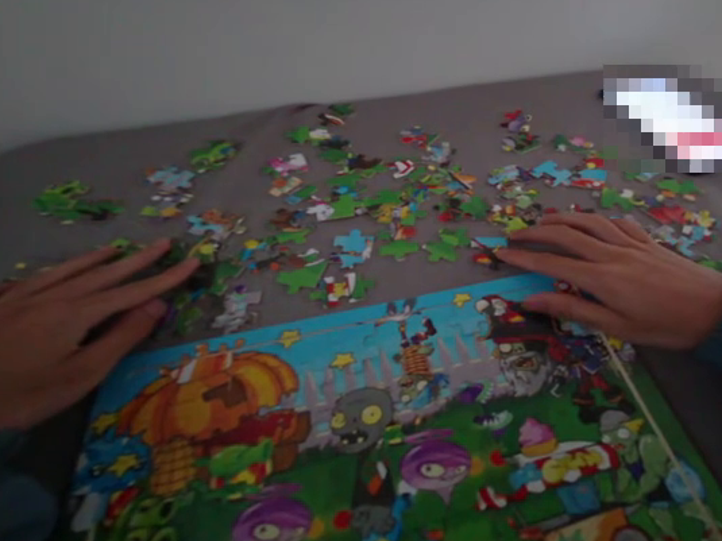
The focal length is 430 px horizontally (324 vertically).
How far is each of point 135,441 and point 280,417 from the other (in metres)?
0.071

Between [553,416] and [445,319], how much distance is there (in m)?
0.093

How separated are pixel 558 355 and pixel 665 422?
7.1 cm

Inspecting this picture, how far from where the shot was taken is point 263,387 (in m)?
0.291

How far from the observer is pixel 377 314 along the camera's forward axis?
30.2cm

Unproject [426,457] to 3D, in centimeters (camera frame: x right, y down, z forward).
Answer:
(3.7, 12.5, 25.2)

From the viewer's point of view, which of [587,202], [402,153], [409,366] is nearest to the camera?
[409,366]

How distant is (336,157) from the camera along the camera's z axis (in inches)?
14.88

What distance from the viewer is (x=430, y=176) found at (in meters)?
0.352

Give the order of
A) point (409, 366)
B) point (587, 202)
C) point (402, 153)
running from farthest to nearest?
point (402, 153) > point (587, 202) > point (409, 366)

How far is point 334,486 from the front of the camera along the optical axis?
25.8 centimetres

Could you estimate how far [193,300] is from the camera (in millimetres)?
337

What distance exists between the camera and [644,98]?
1.141ft

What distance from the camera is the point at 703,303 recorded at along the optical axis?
20.1 centimetres

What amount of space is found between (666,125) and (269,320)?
425 millimetres

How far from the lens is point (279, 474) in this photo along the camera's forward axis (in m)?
0.267

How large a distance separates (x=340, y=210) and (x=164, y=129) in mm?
207

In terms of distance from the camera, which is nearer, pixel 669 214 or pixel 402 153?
pixel 669 214

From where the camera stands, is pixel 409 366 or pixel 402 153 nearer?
pixel 409 366

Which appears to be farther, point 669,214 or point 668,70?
point 668,70

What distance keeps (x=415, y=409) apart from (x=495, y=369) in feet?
0.169

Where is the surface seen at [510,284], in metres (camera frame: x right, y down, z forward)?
(0.100, 0.015, 0.291)

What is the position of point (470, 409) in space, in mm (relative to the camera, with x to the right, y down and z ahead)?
(63, 102, 259)
